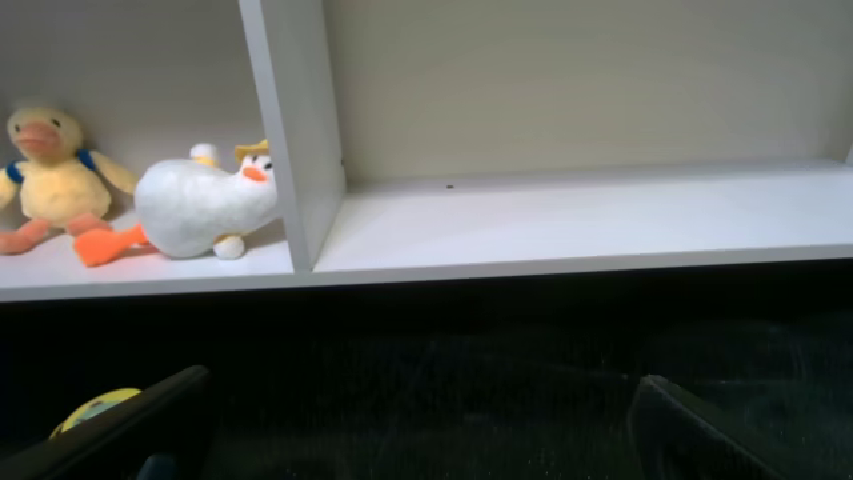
If you cut the photo vertically between the duck located at column 49, row 174 and the divider located at column 295, row 134, would the divider located at column 295, row 134 be on the left-hand piece?
1. yes
2. no
2. no
Which side of the frame, right or left, is free of the duck located at column 49, row 174?
1. right
2. left
1. right
